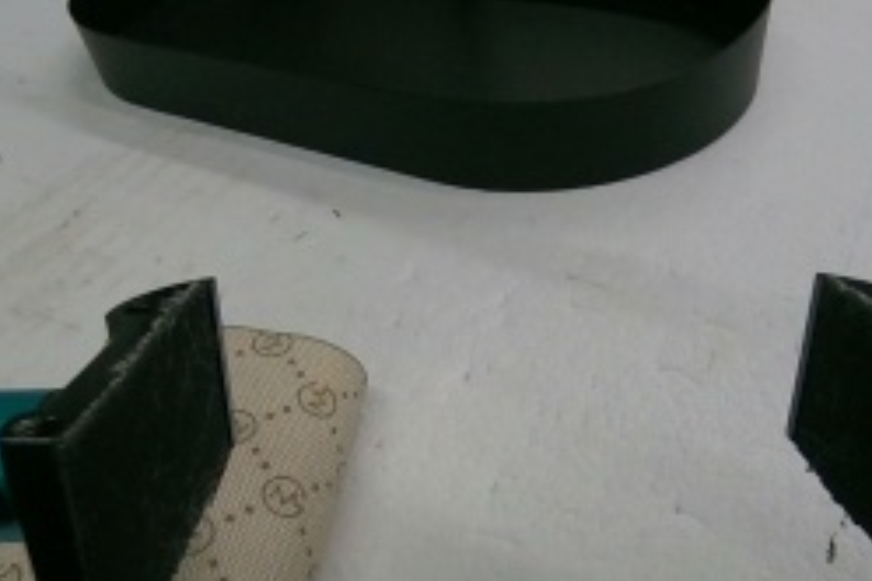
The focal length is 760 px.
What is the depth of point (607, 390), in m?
0.176
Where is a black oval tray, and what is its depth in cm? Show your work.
Position in the image: (537, 64)
Edge pixels: (99, 66), (758, 66)
Size in pixels = 758 - 99 = 659 px
Actual size ≈ 24.5 cm
Depth = focal length · actual size / size in pixels = 760 · 24.5 / 659 = 28.3 cm
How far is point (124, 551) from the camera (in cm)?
7.9
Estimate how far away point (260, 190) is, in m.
0.252
